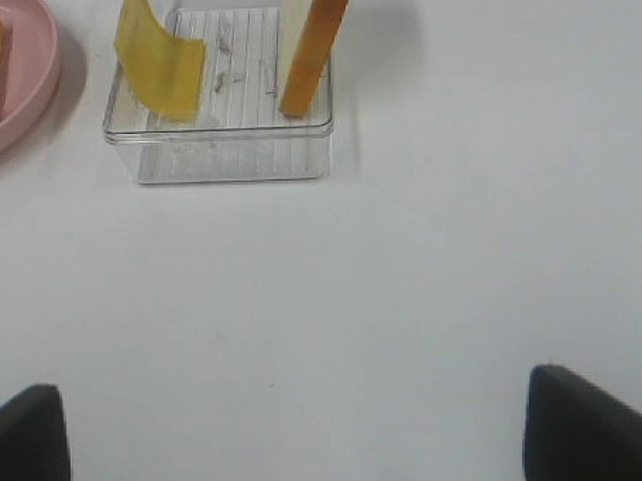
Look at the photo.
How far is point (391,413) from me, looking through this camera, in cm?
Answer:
~35.0 cm
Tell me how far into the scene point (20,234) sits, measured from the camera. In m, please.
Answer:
~0.422 m
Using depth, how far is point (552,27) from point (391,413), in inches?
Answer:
~12.4 in
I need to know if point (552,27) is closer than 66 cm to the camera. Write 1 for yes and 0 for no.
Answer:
1
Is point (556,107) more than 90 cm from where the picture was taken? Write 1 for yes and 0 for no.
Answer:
0
